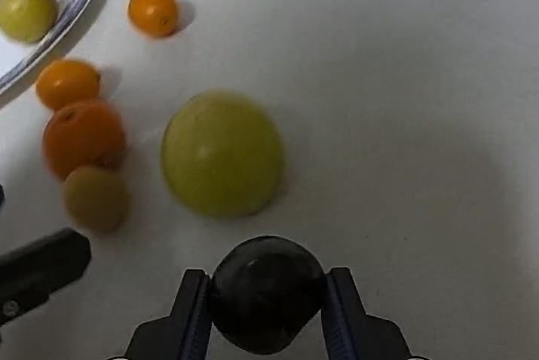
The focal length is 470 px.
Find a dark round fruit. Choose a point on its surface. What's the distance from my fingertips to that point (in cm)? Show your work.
Where the fingertips would meet: at (270, 285), depth ≈ 12.9 cm
Dark round fruit: at (265, 293), depth ≈ 10.7 cm
Ahead = object depth - fingertip depth = 10.7 - 12.9 = -2.2 cm
Right of the fingertips ≈ -0.1 cm
Down from the fingertips ≈ -0.4 cm
Total distance = √(ahead² + right² + down²) = √((-2.2)² + (-0.1)² + (-0.4)²) = 2.2 cm
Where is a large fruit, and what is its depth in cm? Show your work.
Pixel: (223, 150)
Opposite edges: (222, 90), (222, 216)
Span in the image = 216 - 90 = 126 px
True span ≈ 4.6 cm
Depth = focal length × true span / span in the image = 470 × 4.6 / 126 = 17.2 cm
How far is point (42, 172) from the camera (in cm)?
22.7
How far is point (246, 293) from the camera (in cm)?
10.7
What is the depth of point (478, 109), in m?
0.20
